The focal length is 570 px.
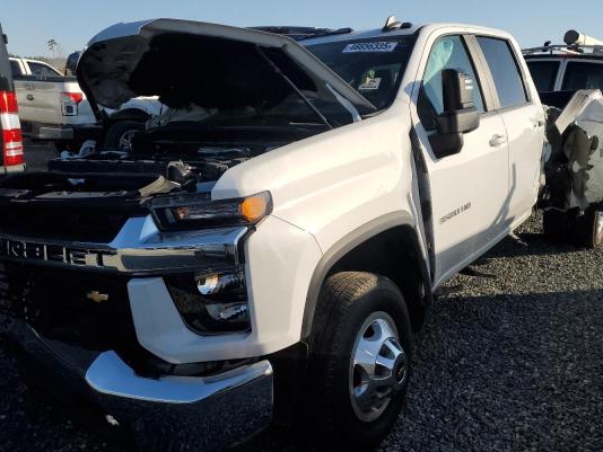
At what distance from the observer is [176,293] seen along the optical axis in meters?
1.91

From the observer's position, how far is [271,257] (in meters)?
1.94

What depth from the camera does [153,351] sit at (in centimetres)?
193

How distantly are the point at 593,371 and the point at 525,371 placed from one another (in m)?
0.39

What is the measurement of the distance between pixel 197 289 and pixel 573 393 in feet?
7.35

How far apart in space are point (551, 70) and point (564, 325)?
522 centimetres

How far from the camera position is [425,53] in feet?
10.5

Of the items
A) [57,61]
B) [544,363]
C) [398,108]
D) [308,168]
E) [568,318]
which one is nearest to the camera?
[308,168]

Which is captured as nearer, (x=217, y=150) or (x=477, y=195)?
(x=217, y=150)

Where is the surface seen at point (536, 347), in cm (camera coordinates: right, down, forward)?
(149, 77, 360)

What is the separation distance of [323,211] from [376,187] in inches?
16.2

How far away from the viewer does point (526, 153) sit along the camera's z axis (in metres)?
4.27

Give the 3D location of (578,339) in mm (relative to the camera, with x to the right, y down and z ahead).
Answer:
(1803, 742, 3707)

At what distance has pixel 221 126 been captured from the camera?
3.27 metres

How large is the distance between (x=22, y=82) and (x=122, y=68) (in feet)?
29.7

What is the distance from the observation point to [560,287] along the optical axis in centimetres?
466

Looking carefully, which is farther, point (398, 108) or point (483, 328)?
point (483, 328)

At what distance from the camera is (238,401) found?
1.89m

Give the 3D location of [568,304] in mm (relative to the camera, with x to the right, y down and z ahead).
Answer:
(2016, 597, 4306)

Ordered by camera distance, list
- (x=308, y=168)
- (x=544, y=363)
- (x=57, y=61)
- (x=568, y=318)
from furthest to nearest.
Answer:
(x=57, y=61), (x=568, y=318), (x=544, y=363), (x=308, y=168)

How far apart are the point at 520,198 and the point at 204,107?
242 centimetres

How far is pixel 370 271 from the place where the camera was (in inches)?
112

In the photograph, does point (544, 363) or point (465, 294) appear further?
point (465, 294)
